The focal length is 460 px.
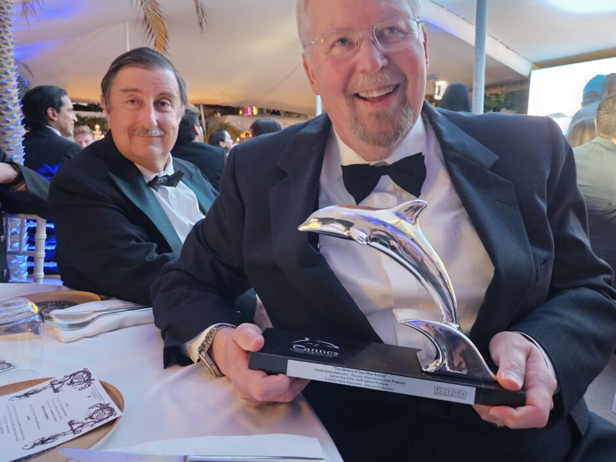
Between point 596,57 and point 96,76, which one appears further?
point 96,76

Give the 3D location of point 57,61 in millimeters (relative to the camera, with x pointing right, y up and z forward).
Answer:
(-5454, 3686, 9875)

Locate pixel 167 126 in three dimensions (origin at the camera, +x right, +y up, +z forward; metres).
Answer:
(-0.58, 0.44, 1.89)

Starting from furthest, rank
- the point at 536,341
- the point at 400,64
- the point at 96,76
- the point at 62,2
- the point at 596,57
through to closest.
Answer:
the point at 96,76 > the point at 596,57 > the point at 62,2 > the point at 400,64 > the point at 536,341

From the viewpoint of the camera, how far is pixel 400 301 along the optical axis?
1.02 m

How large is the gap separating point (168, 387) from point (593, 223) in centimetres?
337

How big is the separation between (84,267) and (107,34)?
927 centimetres

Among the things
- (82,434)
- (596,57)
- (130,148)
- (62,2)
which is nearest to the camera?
(82,434)

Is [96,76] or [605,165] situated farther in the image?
[96,76]

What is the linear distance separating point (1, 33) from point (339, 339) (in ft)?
15.0

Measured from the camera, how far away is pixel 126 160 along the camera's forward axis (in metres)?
1.77

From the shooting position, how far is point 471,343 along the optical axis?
71 cm

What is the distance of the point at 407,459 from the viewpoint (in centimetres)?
95

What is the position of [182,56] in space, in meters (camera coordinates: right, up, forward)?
(-2.96, 4.12, 10.69)

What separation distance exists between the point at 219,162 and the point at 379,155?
226 cm

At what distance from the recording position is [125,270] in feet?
4.61

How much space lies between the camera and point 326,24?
103 centimetres

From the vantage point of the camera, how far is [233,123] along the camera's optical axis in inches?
628

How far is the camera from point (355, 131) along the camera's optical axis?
1095 mm

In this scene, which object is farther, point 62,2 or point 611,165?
point 62,2

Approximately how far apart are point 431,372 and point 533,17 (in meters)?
9.41

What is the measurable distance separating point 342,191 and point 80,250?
94 centimetres

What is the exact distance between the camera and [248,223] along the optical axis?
1108mm
